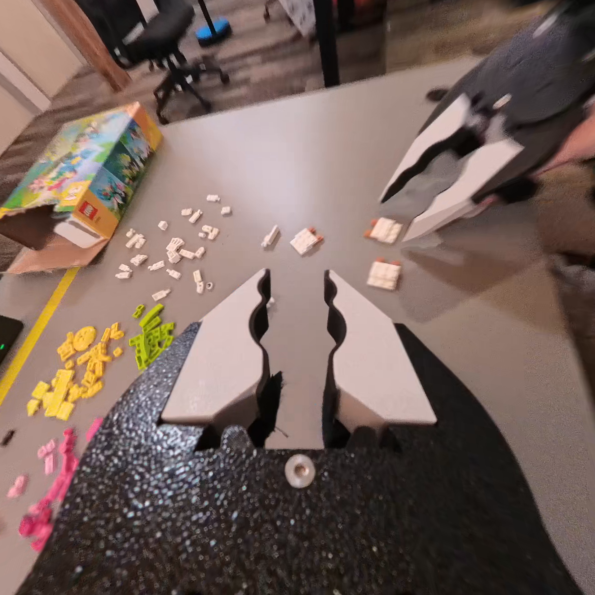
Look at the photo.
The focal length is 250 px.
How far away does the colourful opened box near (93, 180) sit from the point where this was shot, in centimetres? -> 37.1cm
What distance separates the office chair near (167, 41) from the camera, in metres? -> 1.667m
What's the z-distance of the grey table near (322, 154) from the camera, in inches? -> 14.0in
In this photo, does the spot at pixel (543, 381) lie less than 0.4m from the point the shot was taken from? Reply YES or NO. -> YES
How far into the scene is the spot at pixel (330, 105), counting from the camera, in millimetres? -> 402mm
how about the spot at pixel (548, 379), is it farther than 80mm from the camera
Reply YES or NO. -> YES
